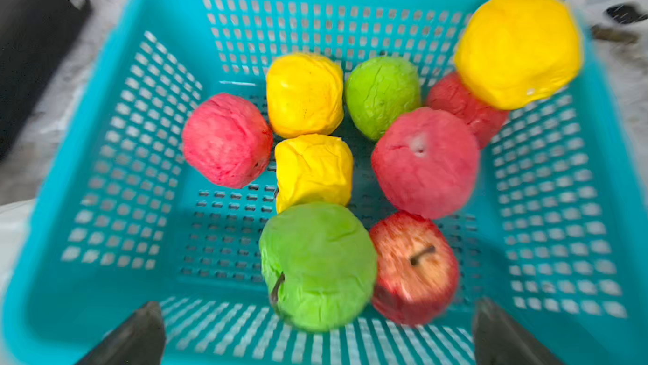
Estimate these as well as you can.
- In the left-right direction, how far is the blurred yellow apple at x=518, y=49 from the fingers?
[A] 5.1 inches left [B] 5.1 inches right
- [B]
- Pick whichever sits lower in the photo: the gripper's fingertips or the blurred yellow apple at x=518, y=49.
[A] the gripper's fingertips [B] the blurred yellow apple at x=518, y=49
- [A]
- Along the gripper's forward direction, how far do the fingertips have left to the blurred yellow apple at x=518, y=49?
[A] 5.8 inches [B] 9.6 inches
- [A]
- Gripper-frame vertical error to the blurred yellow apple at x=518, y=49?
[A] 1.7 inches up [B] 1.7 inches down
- [A]
